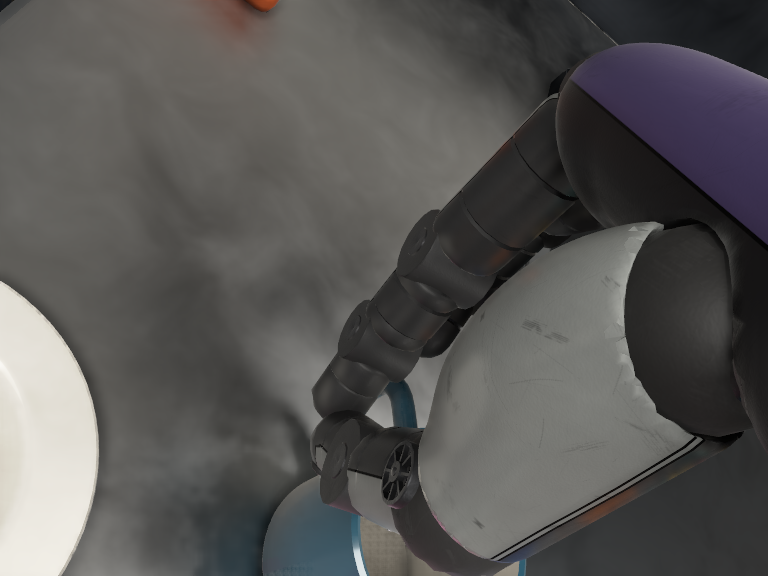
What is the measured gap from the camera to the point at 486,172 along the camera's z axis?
0.756 ft

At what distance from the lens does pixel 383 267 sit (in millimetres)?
464

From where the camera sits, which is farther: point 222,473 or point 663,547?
point 663,547

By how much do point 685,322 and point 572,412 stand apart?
2.7 cm

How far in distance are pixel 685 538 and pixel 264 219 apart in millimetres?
371

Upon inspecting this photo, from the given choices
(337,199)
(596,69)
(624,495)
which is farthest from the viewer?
(337,199)

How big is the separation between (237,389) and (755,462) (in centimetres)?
46.0

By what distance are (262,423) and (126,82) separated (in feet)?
0.70

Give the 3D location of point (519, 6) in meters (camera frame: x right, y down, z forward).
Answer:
(0.136, -0.283, 0.716)

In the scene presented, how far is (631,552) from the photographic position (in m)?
0.47

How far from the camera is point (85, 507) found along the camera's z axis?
292 mm

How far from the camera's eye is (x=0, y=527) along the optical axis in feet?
0.91

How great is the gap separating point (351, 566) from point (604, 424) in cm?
17.2

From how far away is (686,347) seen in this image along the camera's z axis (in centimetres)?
11.8

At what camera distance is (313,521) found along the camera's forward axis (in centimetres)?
30.3

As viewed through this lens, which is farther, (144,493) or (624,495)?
(144,493)

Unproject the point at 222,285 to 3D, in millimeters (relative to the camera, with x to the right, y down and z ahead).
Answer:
(-89, -1, 392)

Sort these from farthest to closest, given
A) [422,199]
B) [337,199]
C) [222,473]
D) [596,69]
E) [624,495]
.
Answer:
[422,199] → [337,199] → [222,473] → [596,69] → [624,495]

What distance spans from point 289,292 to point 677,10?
22.96 inches

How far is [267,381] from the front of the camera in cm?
38.3

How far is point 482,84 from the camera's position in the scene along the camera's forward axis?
0.62 meters

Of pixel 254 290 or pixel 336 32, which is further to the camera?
pixel 336 32

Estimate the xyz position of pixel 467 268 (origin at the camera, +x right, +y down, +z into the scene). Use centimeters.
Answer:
(2.9, -0.7, 24.4)
